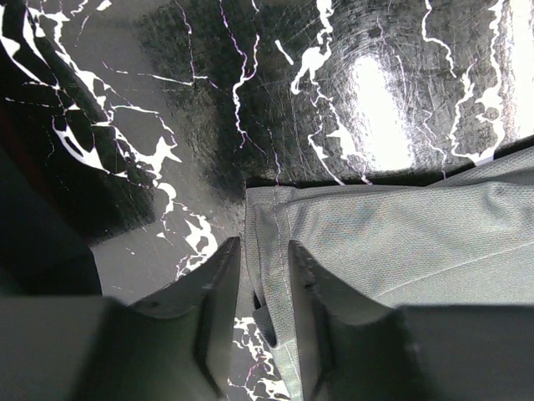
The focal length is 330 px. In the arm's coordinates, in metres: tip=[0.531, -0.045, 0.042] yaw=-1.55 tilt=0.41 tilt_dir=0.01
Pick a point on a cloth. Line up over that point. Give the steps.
Cloth: pixel (451, 241)
Going straight down, the gripper lands at: (264, 222)
Offset right in the picture ≈ 0.098 m
Offset up in the picture ≈ -0.007 m
Picture right, in the arm's axes = (cos(yaw), sin(yaw)) = (cos(-1.55), sin(-1.55)) = (0.021, -1.000)
Picture up, in the arm's axes = (-sin(yaw), cos(yaw)) = (1.000, 0.021)
Move = offset right × picture right + offset up × picture up = 0.098 × (0.021, -1.000) + (-0.007) × (1.000, 0.021) = (-0.005, -0.098) m
Target = tip + move = (0.531, -0.045) + (-0.005, -0.098) = (0.526, -0.143) m
Distance to move = √((-0.005)² + (-0.098)²) = 0.098 m
Lined up already (within 0.02 m)? 0.098 ≥ 0.02, so no
